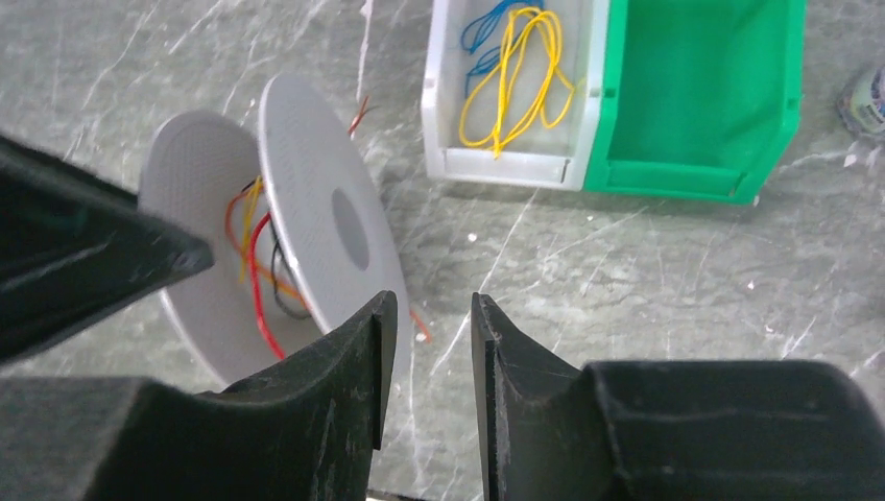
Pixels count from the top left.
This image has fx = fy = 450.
**Question:** Taking the white perforated spool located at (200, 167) as zero, is the gripper's sideways error toward the camera's right or left?
**Answer:** Right

**Question:** Which edge of the image, right or left, is the white perforated spool closer to than the gripper is?
**Answer:** Left

